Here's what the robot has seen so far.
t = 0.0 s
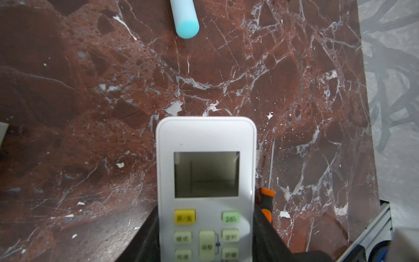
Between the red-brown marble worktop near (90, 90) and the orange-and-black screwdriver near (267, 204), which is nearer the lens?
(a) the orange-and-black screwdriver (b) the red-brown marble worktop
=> b
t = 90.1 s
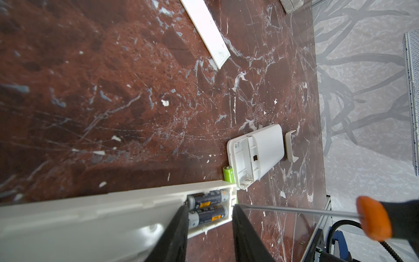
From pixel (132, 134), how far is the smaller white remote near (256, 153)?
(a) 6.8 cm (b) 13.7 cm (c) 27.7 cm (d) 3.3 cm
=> b
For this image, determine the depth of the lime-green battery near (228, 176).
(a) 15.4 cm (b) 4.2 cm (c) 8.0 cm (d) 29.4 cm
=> a
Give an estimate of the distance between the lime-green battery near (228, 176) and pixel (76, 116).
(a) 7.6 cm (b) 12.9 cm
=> b
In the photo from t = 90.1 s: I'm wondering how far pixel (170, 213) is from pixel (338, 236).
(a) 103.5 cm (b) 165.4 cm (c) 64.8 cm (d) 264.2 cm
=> c
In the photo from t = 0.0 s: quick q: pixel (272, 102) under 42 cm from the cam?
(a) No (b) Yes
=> b
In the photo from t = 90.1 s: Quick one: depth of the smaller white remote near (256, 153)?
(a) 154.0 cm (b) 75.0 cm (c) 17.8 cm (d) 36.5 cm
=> c
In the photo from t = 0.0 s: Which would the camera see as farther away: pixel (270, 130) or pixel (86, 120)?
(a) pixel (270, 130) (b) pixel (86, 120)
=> a
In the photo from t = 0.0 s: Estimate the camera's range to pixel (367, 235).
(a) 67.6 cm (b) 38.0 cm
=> b
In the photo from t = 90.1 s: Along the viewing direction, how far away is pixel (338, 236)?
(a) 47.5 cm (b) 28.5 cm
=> a
